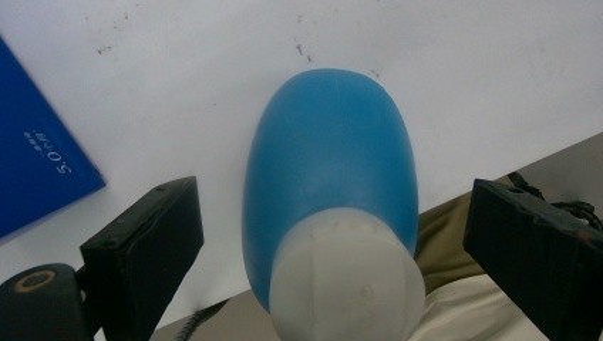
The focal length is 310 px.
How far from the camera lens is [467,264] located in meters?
0.363

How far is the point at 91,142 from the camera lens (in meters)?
0.236

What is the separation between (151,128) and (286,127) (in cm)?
19.0

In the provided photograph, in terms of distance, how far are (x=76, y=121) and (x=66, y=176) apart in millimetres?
47

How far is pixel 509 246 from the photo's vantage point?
79 millimetres

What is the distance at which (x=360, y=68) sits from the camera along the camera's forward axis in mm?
232

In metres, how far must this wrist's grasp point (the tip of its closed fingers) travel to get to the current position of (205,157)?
0.156

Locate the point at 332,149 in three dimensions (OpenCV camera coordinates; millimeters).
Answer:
(8, -5, 77)

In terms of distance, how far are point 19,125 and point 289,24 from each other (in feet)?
0.618

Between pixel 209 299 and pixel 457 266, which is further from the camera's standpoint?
pixel 457 266

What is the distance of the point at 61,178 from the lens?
0.207 metres

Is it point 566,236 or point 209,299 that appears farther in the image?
point 209,299

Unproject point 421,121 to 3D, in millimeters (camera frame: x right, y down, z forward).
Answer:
(95, -39, 244)

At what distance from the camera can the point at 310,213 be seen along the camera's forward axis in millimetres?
73

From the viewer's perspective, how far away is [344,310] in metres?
0.057

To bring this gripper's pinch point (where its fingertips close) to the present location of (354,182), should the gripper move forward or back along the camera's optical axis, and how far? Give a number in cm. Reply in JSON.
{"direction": "back", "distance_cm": 3.8}

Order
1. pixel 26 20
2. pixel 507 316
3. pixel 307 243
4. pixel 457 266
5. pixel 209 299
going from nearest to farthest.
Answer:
pixel 307 243 → pixel 26 20 → pixel 209 299 → pixel 507 316 → pixel 457 266

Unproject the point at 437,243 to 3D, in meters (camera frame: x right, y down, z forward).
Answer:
(0.166, 0.089, 0.376)

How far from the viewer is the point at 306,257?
2.37 inches

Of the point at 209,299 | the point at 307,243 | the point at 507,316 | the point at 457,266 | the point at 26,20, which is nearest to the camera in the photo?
the point at 307,243

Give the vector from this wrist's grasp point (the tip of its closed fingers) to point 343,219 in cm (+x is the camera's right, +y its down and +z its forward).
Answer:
(-0.1, 0.3, -4.8)

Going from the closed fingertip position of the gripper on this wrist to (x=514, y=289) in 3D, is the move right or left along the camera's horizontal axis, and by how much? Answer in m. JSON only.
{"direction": "right", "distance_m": 0.045}

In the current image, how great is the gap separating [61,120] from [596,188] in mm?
1339

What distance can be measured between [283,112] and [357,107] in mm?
20

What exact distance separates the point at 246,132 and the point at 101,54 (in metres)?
0.117

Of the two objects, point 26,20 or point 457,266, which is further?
point 457,266

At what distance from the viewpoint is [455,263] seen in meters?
0.368
